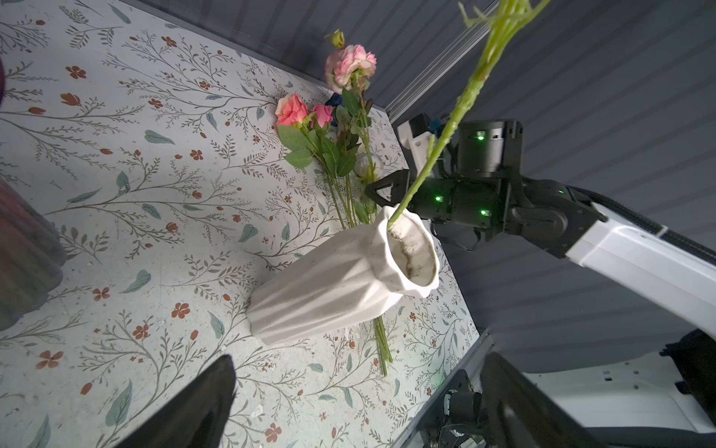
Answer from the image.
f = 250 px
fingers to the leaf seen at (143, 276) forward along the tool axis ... 15.8 cm
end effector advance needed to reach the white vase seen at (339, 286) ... 9.6 cm
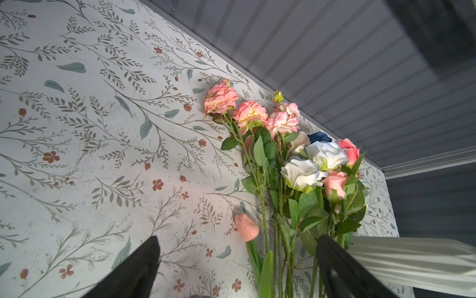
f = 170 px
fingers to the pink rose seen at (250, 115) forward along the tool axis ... 26.8 cm
